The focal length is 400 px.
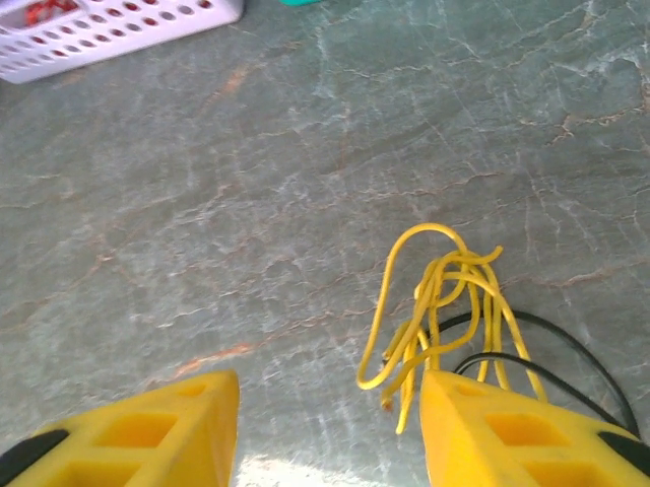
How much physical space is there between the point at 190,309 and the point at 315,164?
11.3cm

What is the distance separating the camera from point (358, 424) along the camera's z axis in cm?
18.7

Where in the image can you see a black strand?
[542, 324]

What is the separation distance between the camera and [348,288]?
20.1 centimetres

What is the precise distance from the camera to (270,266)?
22.1 cm

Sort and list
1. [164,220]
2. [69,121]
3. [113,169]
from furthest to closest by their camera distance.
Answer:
[69,121] → [113,169] → [164,220]

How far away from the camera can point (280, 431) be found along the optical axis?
201 millimetres

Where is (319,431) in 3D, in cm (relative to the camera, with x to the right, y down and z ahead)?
(-0.5, 9.4, 19.3)

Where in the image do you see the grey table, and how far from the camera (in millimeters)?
(204, 182), 249 millimeters

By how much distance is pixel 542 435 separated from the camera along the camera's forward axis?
0.225 ft

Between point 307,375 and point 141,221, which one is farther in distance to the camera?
point 141,221

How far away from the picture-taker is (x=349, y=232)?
0.21 meters

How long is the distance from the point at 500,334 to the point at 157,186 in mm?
223

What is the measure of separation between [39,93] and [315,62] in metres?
0.26

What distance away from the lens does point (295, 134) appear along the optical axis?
23.0 centimetres

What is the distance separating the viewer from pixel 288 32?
24.6 cm

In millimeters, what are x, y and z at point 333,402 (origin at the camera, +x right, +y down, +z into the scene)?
(2, 79, 194)

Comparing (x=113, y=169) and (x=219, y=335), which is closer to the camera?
(x=219, y=335)

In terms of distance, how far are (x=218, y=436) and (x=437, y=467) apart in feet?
0.15
